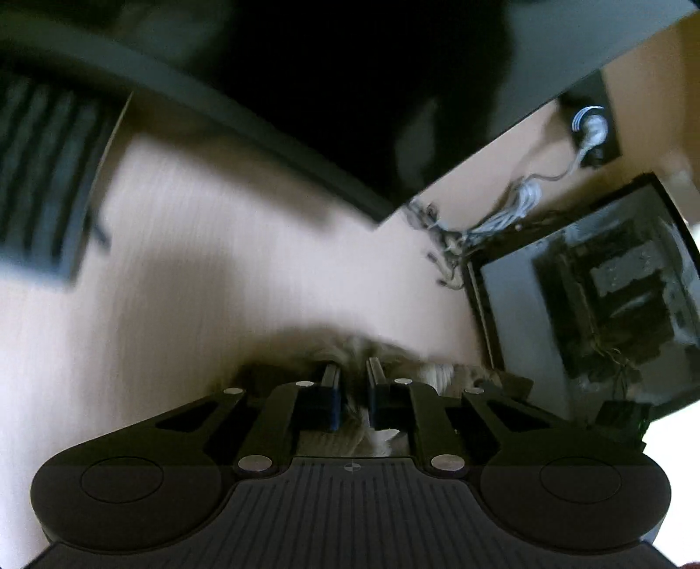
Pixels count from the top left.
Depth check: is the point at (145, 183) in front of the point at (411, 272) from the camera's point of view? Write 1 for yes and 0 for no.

1

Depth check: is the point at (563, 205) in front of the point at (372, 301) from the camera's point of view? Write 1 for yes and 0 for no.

0

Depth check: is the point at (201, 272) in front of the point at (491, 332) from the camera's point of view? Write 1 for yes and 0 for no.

1

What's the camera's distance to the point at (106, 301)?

6.3in.

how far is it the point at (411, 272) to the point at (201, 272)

11.5in.

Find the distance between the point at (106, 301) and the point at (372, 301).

10.1in.

